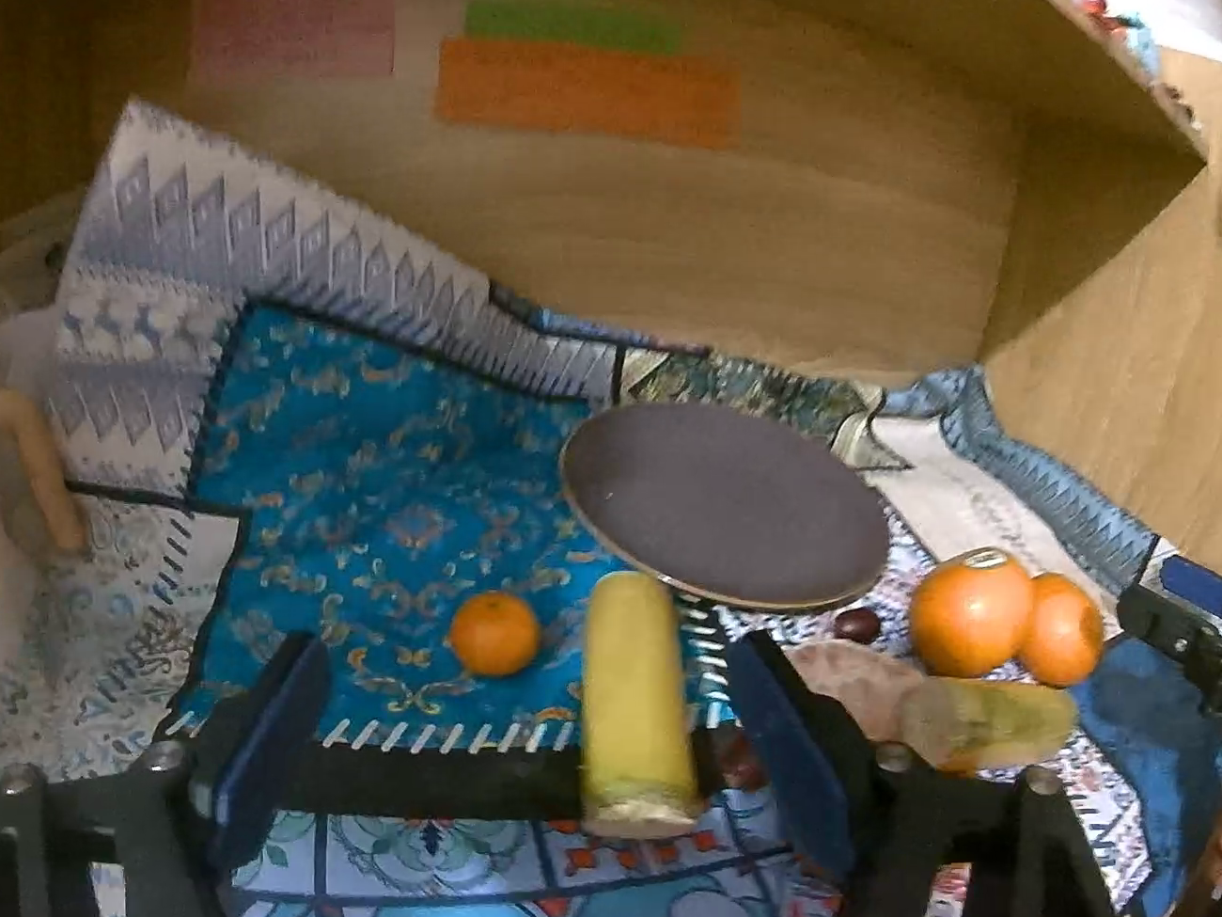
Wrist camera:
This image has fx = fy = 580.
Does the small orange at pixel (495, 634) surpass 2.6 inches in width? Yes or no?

No.

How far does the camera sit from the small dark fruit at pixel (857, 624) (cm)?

23.3 centimeters or so.

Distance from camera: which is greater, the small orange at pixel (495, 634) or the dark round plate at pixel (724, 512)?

The dark round plate lies farther out.

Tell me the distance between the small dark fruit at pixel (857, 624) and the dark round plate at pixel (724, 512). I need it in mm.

approx 104 millimeters

